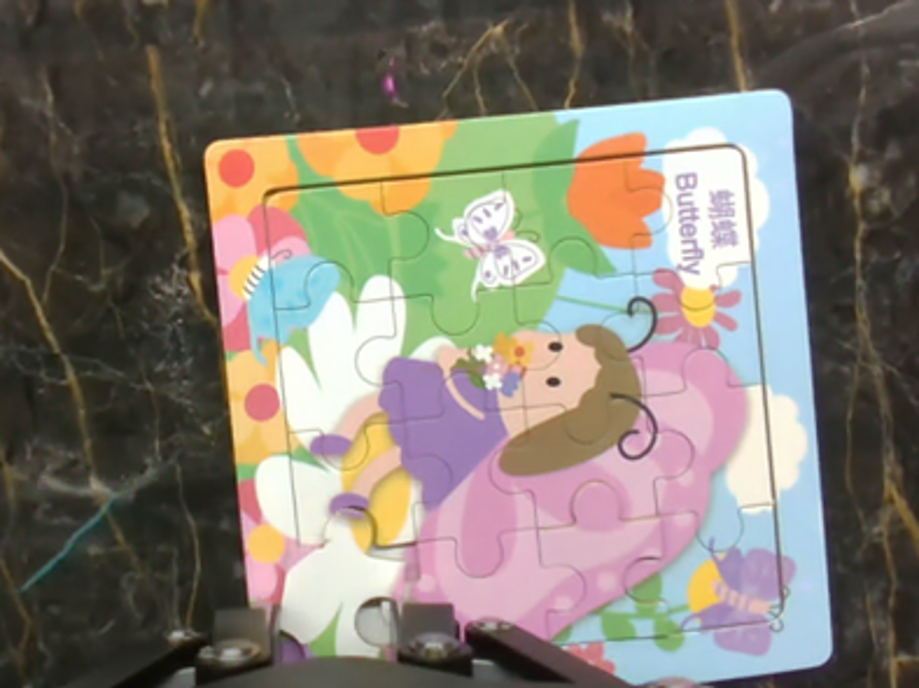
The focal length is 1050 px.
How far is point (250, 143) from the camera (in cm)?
25.9
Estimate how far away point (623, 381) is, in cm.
26.8
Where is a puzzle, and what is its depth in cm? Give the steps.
Position in the image: (518, 355)
Edge pixels: (235, 432), (811, 379)
Span in pixels = √((811 - 235)² + (432 - 379)²) = 578 px
Physical span ≈ 14.7 cm
Depth = focal length · physical span / span in pixels = 1050 · 14.7 / 578 = 26.7 cm
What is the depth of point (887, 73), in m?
0.272
